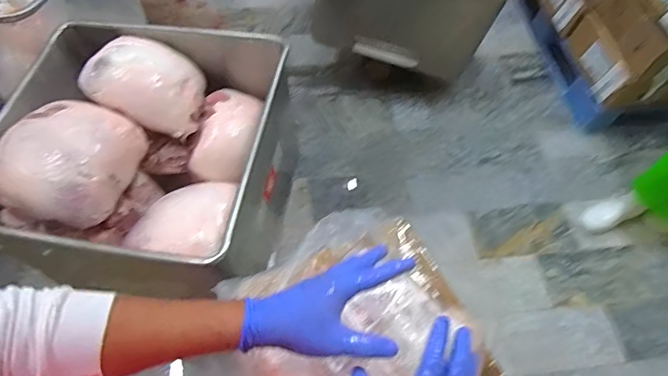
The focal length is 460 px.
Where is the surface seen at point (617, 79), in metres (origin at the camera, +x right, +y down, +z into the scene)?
(1.068, -0.408, 1.774)

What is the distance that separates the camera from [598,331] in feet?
5.19

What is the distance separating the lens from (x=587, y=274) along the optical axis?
5.524 feet

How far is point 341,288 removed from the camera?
469 millimetres

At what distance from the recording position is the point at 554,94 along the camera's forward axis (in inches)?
82.62

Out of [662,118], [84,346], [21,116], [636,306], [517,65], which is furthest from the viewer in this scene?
[517,65]

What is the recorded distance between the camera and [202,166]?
4.127ft

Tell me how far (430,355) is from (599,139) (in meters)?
1.93

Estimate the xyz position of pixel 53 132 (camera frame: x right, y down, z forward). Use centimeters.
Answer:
(-62.3, -12.2, 99.9)

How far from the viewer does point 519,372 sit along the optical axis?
1.50 m

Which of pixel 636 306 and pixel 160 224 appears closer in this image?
pixel 160 224

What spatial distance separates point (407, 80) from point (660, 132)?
42.25 inches

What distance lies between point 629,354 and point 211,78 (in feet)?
5.23

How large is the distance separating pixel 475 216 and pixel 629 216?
59.3 centimetres

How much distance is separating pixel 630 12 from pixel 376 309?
1676 mm

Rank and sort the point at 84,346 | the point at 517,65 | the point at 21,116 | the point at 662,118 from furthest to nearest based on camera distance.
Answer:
the point at 517,65 → the point at 662,118 → the point at 21,116 → the point at 84,346

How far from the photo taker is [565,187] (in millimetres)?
1884

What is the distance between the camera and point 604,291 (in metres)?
1.66

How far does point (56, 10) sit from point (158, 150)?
49.0cm

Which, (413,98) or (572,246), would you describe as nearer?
(572,246)

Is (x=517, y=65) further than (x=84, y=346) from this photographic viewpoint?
Yes

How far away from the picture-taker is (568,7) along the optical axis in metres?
2.02

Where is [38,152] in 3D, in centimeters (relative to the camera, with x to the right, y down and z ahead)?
(-63.8, -7.7, 97.0)
